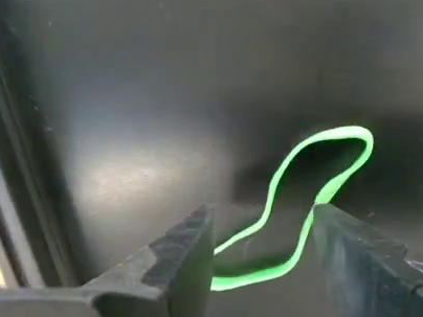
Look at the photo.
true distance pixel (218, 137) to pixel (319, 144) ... 3.2cm
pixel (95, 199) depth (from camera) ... 13.6cm
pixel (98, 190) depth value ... 13.5cm
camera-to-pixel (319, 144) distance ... 10.1cm
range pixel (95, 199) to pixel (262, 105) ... 7.6cm
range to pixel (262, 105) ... 10.3cm
